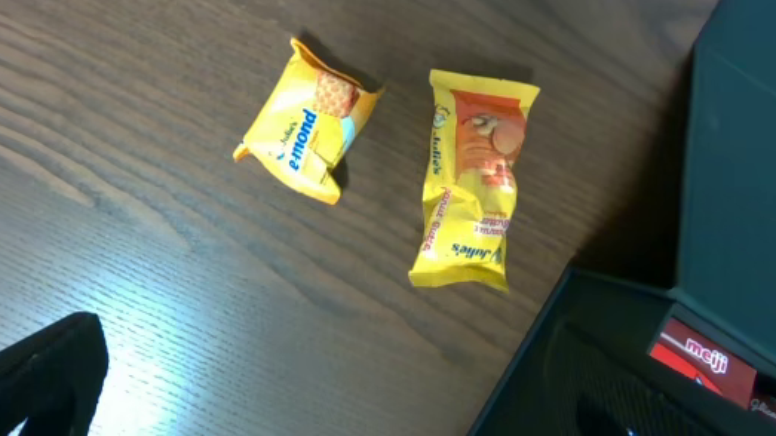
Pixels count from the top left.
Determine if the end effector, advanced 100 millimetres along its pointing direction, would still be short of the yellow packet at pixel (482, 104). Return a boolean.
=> True
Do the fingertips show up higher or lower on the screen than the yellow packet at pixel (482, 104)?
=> Lower.
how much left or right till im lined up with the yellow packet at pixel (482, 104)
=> Right 8.9 centimetres.
